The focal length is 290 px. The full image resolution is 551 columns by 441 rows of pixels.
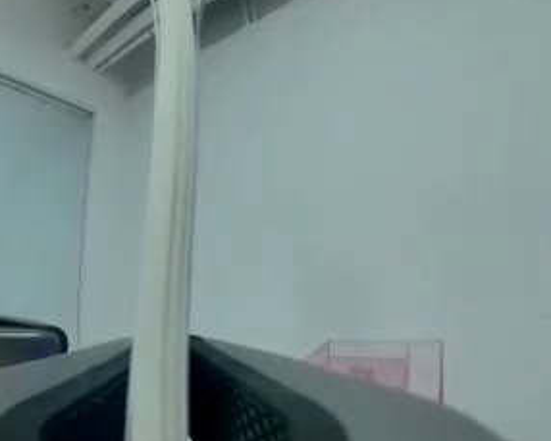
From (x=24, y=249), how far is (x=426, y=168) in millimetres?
1744

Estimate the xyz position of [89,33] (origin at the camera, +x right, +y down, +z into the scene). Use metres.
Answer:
(-0.986, -1.092, 1.228)

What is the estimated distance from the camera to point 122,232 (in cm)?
152.2

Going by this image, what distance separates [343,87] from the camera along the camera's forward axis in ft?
3.741

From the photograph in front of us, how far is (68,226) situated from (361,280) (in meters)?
1.427

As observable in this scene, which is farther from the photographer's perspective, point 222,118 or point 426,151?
point 222,118

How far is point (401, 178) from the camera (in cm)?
103.7

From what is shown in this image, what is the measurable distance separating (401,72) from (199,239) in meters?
1.092

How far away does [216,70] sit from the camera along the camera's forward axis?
1.410 meters

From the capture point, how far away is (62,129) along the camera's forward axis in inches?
50.45

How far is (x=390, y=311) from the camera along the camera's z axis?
39.86 inches

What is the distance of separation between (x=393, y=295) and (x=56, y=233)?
154.9 cm

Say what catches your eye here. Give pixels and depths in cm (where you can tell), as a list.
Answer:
- organizer [386, 366]: 73.8 cm
- notebook [166, 193]

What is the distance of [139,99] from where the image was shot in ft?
5.537

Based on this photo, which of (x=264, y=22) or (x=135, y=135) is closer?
(x=264, y=22)

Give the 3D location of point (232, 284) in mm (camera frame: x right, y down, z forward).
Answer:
(-176, 274, 1243)

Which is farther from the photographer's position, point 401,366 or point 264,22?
point 264,22

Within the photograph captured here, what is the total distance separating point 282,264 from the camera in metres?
1.172
